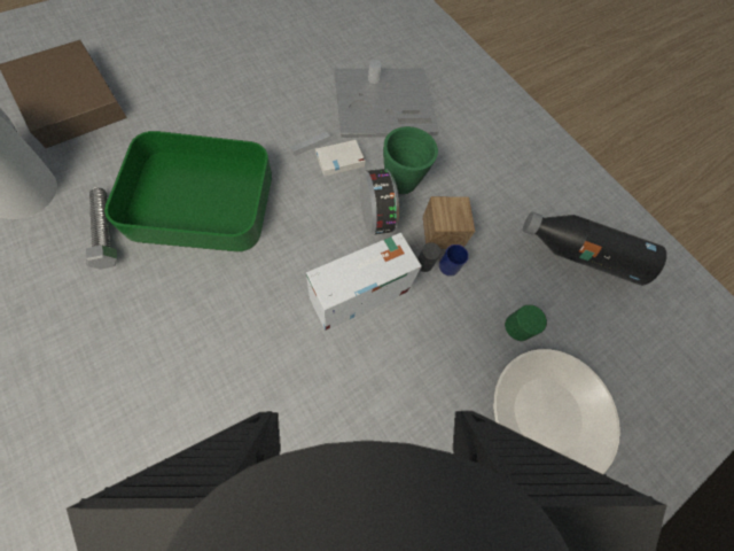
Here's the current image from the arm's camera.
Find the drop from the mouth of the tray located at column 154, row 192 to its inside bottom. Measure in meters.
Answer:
0.04
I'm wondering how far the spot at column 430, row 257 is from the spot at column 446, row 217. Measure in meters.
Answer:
0.06
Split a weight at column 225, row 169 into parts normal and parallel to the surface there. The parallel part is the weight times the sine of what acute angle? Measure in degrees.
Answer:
0
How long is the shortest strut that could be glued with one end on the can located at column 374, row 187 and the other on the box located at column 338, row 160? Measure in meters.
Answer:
0.05
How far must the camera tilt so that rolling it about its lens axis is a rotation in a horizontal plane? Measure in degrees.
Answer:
24
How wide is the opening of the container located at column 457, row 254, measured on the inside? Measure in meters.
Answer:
0.03
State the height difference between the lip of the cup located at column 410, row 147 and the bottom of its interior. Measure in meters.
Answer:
0.07
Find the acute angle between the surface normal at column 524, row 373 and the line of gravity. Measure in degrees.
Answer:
32
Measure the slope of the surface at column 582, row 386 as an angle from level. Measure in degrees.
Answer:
33
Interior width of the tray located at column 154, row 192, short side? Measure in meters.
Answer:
0.15
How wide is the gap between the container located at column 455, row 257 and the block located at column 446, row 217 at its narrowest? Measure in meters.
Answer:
0.01
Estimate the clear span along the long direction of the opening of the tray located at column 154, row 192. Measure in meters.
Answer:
0.18
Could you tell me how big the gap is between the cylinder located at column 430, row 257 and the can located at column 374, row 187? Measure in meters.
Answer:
0.04
